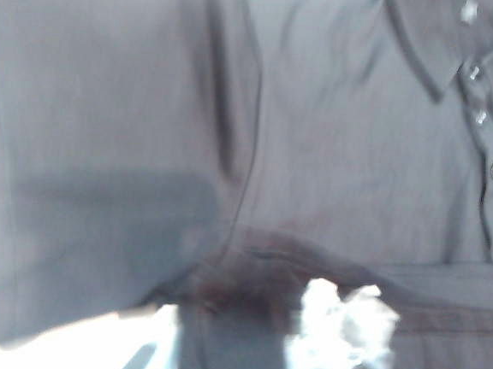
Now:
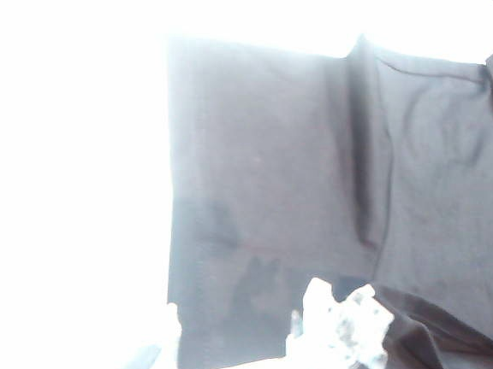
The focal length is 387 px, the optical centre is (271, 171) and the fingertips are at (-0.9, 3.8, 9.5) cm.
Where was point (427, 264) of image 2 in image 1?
[308, 195]
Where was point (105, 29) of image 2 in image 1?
out of view
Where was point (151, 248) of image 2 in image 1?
out of view
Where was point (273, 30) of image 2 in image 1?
out of view
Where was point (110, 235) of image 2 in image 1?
out of view
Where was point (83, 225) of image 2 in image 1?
out of view
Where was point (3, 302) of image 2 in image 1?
out of view
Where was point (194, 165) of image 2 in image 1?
out of view
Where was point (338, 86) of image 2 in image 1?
out of view
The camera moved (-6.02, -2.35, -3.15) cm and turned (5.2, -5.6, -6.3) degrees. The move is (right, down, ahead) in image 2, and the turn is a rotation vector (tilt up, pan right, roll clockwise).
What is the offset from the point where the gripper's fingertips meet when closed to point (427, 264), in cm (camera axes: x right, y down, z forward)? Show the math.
Same point in image 1: (308, 195)
Lens distortion: small
Corrected for the turn = (308, 195) rotated by (-5.2, 5.6, 6.3) degrees = (342, 237)
Shift in x = 342 − 427 = -85 px
Pixels from centre = 342 − 271 = 71 px
Depth = (focal length × move right − pixels from centre × move ahead) ÷ shift = (387 × (-6.02) − 71 × (-3.15)) ÷ (-85) = (-2329.74 − (-223.65)) ÷ (-85) = -2106.09 ÷ (-85) = 24.8 cm
Right of the camera = (x − centre x) × depth ÷ focal length = (427 − 271) × 24.8 ÷ 387 = 10.0 cm
Down from the camera = (y − centre y) × depth ÷ focal length = (264 − 171) × 24.8 ÷ 387 = 6.0 cm
Offset = (right, down, depth) − fingertips = (10.0, 6.0, 24.8) − (-0.9, 3.8, 9.5) = (10.9, 2.2, 15.3) cm
Between the fingers? no
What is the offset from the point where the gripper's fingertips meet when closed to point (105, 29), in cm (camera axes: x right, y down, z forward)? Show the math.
Same point in image 1: out of view, so can't triangulate
Estimated depth ≈ 20.6 cm
Right of the camera = (x − centre x) × depth ÷ focal length = (105 − 271) × 20.6 ÷ 387 = -8.8 cm
Down from the camera = (y − centre y) × depth ÷ focal length = (29 − 171) × 20.6 ÷ 387 = -7.6 cm
Offset = (right, down, depth) − fingertips = (-8.8, -7.6, 20.6) − (-0.9, 3.8, 9.5) = (-7.9, -11.4, 11.1) cm
Between the fingers? no
